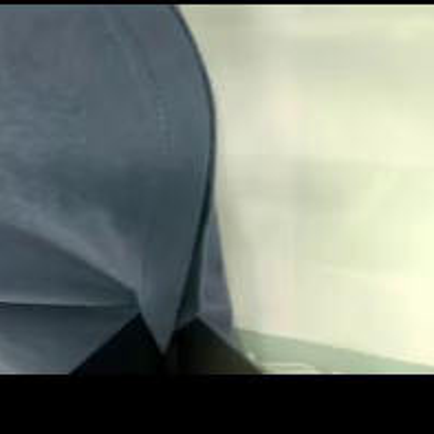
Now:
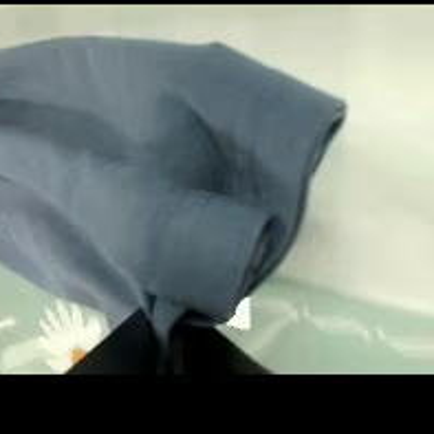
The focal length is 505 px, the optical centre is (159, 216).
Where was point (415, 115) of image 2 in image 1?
[245, 160]
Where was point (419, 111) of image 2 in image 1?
[248, 156]
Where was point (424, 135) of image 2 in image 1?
[257, 178]
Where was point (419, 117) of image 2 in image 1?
[249, 162]
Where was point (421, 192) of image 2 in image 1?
[264, 227]
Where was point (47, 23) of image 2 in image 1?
out of view
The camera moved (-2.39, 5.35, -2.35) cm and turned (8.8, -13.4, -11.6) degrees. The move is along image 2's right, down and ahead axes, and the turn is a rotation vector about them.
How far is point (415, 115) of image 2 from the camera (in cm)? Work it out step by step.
Same point in image 1: (245, 160)
Lens distortion: small
Corrected for the turn = (245, 160) rotated by (-8.8, 13.4, 11.6) degrees = (375, 269)
Shift in y = 269 - 115 = 154 px
Pixels from centre = 269 - 216 = 53 px
Depth = (focal length * move down - pixels from centre * move ahead) / shift = (505 * 5.35 - 53 * (-2.35)) / 154 = (2701.75 - (-124.55)) / 154 = 2826.3 / 154 = 18.4 cm
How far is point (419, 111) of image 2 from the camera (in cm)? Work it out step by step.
Same point in image 1: (248, 156)
Lens distortion: small
Corrected for the turn = (248, 156) rotated by (-8.8, 13.4, 11.6) degrees = (379, 265)
Shift in y = 265 - 111 = 154 px
Pixels from centre = 265 - 216 = 49 px
Depth = (focal length * move down - pixels from centre * move ahead) / shift = (505 * 5.35 - 49 * (-2.35)) / 154 = (2701.75 - (-115.15)) / 154 = 2816.9 / 154 = 18.3 cm
